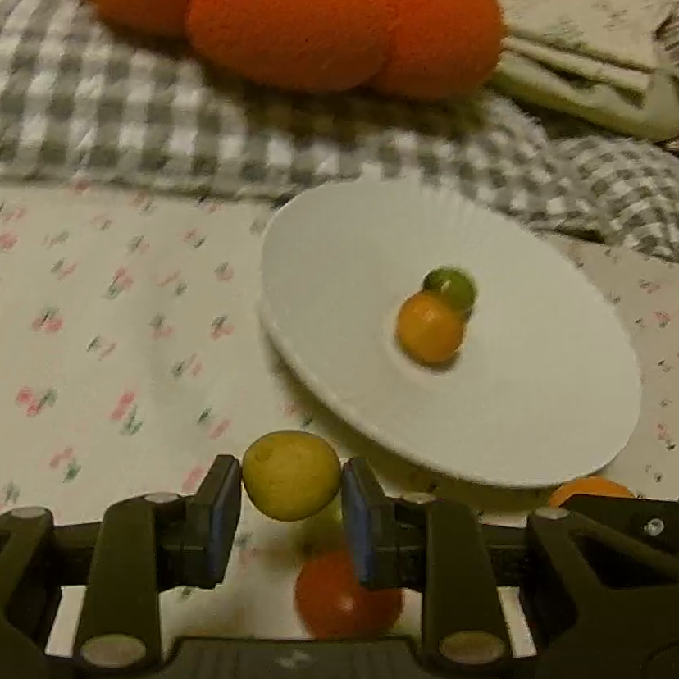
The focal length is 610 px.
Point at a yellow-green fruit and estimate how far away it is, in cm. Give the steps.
Pixel: (289, 470)
Edges: (291, 430), (291, 521)
Apparent size = 521 − 430 = 91 px
True size ≈ 2.4 cm
Depth = focal length × true size / apparent size = 610 × 2.4 / 91 = 16.1 cm
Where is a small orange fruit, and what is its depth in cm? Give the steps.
Pixel: (430, 329)
Edges: (401, 307), (456, 352)
Apparent size = √((456 − 401)² + (352 − 307)²) = 71 px
True size ≈ 3.7 cm
Depth = focal length × true size / apparent size = 610 × 3.7 / 71 = 31.8 cm
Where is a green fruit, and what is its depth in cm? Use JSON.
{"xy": [453, 284], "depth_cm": 32.4}
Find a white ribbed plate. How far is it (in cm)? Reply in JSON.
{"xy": [539, 399], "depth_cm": 30.0}
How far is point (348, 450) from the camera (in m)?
0.264
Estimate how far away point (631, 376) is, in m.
0.292
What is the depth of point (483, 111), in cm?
48.4
